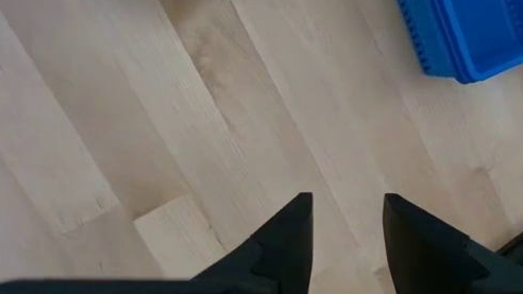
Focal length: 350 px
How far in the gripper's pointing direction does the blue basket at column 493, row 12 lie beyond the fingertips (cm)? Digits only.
22.6
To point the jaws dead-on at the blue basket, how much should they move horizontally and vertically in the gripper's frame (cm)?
14.6 to the right, 6.6 up
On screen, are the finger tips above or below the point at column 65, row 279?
above
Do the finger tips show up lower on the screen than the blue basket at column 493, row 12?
yes
